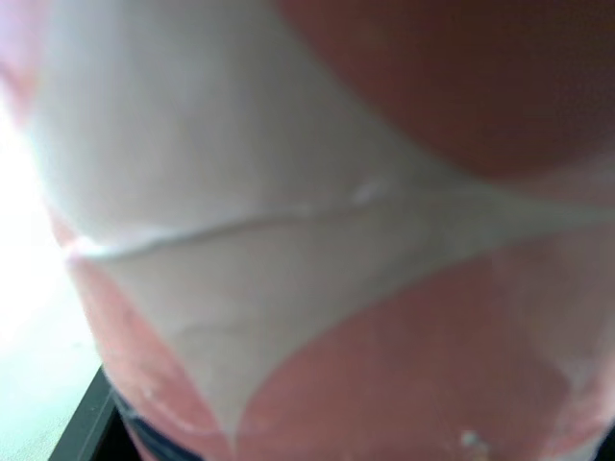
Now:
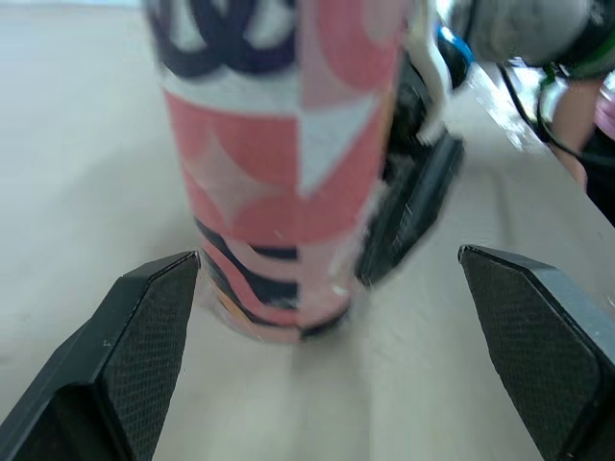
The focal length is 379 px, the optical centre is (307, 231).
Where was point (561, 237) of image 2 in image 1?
out of view
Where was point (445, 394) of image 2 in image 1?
out of view
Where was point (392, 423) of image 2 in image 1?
out of view
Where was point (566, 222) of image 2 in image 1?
out of view
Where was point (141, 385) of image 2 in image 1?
on the gripper
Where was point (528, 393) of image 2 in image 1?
on the gripper
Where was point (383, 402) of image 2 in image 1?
out of view
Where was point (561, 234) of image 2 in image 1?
out of view
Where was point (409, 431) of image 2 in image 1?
out of view
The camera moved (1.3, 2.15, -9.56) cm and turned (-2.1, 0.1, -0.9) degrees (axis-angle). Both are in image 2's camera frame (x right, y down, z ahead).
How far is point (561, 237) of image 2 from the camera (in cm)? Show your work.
Match in image 1: out of view, so can't triangulate
Estimated depth ≈ 18.5 cm
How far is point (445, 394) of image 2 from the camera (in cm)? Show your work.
Match in image 1: out of view, so can't triangulate
Estimated depth ≈ 12.0 cm
